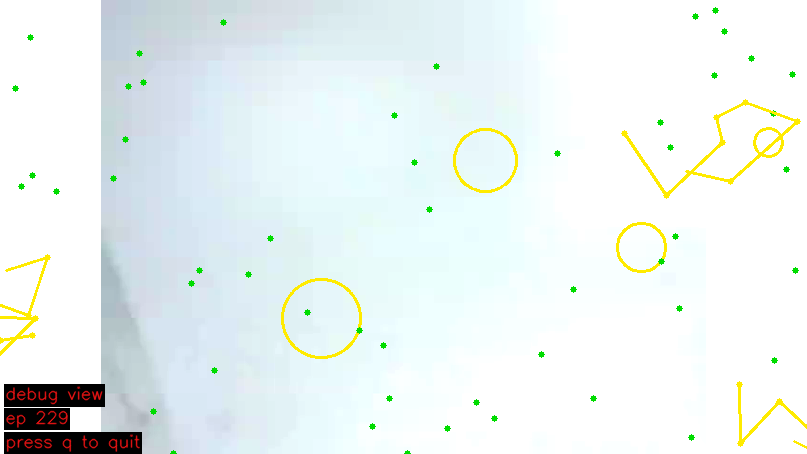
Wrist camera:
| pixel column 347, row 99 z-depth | 9 cm |
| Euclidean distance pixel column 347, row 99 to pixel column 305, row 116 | 1 cm |
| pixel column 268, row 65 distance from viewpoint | 9 cm |
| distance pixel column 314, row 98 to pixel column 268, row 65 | 1 cm |
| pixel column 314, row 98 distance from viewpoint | 9 cm |
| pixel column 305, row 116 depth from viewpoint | 9 cm |
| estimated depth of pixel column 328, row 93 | 9 cm |
